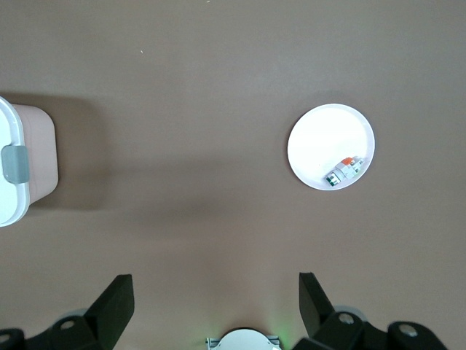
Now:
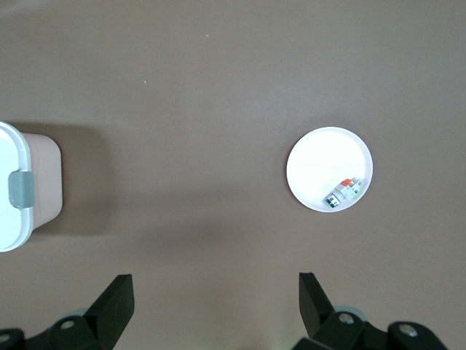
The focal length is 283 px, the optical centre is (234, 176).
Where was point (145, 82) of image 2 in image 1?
[141, 51]
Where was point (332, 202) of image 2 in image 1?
[332, 180]
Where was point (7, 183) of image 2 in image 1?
[1, 158]
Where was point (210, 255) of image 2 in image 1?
[208, 231]
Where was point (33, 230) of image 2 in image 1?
[30, 205]
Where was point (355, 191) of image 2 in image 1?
[356, 170]
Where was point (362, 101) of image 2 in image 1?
[368, 77]
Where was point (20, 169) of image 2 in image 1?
[13, 143]
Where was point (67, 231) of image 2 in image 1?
[64, 205]
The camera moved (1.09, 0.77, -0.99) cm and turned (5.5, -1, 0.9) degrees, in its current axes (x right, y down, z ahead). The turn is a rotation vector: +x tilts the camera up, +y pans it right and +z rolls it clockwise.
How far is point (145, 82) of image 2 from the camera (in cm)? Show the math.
In image 1: (141, 51)
Lens distortion: small
Without the rotation = (141, 51) rotated by (-5.5, 1, -0.9) degrees = (148, 84)
Shift in x = 148 - 145 = 3 px, too small to triangulate
Depth by eye ~ 61.3 cm
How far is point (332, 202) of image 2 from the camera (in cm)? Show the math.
In image 1: (332, 180)
Lens distortion: small
Without the rotation = (332, 180) rotated by (-5.5, 1, -0.9) degrees = (338, 206)
Shift in x = 338 - 332 = 6 px, too small to triangulate
Depth by eye ~ 60.0 cm
